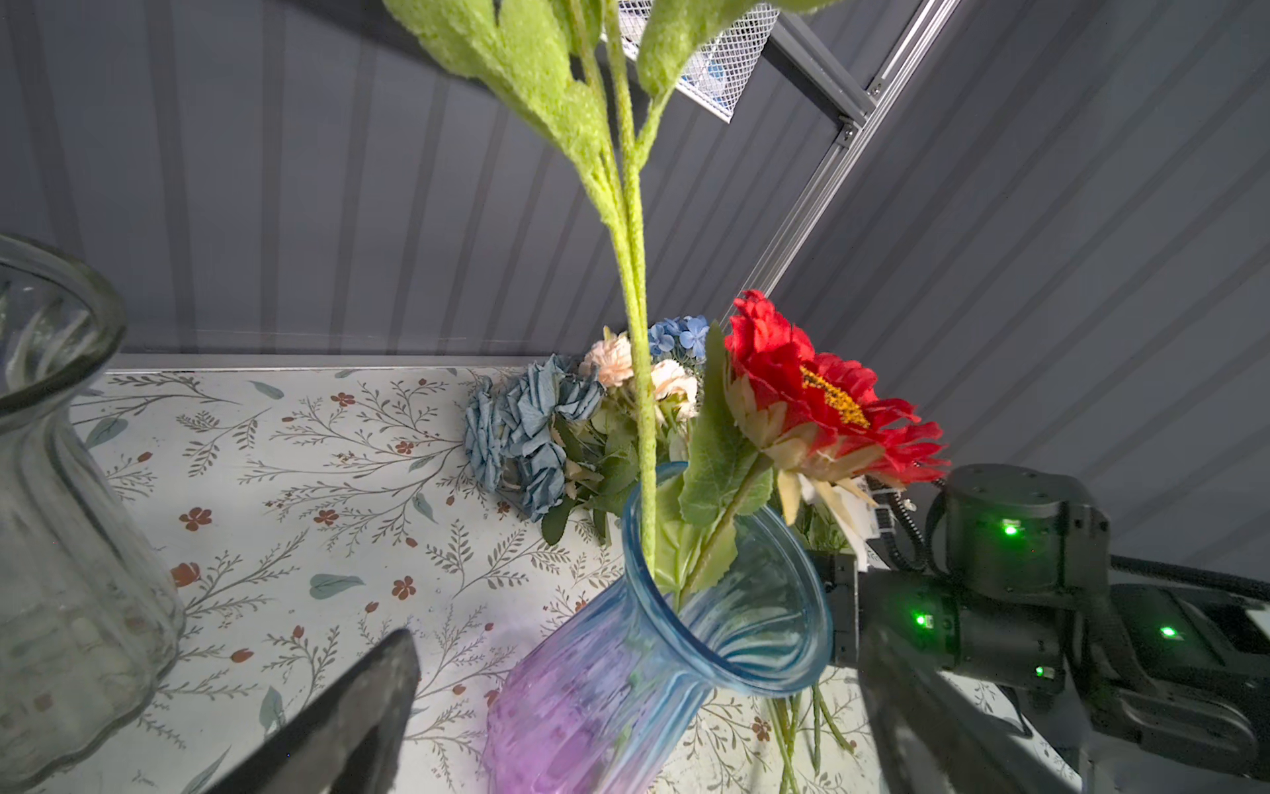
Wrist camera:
Prompt: Moving a pointer leftward across the image, is the vase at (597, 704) reached after the red daisy-like flower at (809, 411)?
Response: yes

Prompt: Sweeping your gaze up the frame from its lower edge, which would you notice first, the vase or the red daisy-like flower at (809, 411)?
Response: the vase

Prompt: If the robot finishes with the red daisy-like flower at (809, 411) and moves on to the vase, is its sideways motion in the image to the left or right?
Response: left

